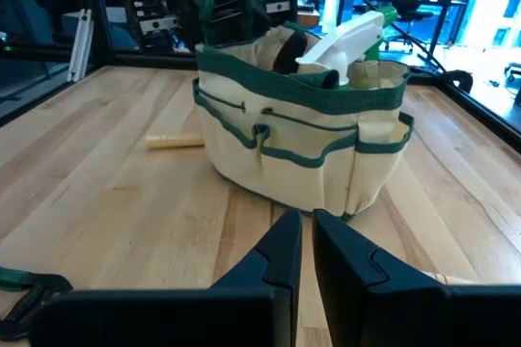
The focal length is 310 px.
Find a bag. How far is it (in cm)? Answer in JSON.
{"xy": [306, 139], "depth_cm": 23.8}
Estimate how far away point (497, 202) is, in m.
0.345
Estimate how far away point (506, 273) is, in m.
0.262
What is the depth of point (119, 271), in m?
0.238
